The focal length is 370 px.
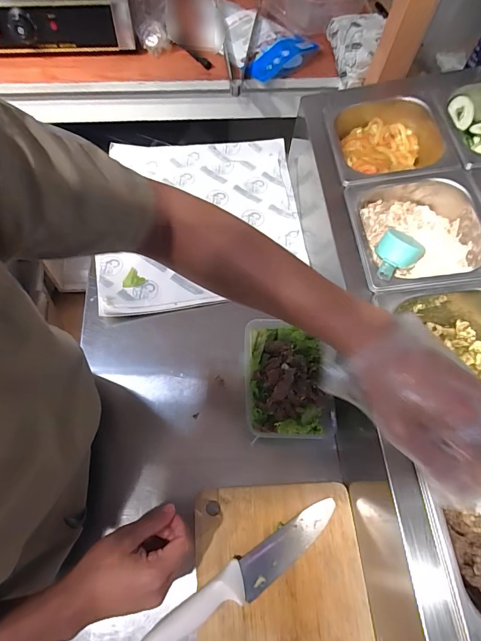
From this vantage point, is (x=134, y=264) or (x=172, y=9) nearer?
(x=134, y=264)

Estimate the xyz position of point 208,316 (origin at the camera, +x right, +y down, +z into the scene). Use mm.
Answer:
(-59, -3, 626)

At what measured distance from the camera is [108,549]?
0.336 metres

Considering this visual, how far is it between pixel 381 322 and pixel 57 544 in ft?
1.293

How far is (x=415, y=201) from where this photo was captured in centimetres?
57.5

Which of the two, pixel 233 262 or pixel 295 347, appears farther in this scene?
pixel 295 347

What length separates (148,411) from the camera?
555 mm

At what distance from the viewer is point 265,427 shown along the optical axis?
1.621ft

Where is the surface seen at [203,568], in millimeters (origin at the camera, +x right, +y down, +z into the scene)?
(-48, 302, 430)

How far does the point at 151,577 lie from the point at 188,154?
2.373ft

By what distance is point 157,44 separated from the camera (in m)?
0.807

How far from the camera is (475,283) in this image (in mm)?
465

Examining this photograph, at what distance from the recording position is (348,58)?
75.4 centimetres

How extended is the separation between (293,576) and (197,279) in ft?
1.217

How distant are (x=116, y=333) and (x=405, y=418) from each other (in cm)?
44.8

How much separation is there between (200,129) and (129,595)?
910mm

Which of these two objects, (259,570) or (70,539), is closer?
(70,539)

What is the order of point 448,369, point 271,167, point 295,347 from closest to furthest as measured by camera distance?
point 448,369 < point 295,347 < point 271,167

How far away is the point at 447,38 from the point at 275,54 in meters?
0.333

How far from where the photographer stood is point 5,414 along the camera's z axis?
267 mm

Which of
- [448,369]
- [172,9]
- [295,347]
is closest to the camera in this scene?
[448,369]

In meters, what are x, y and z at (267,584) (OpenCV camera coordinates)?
(0.029, 0.314, 0.426)

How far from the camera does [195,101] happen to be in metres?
0.840
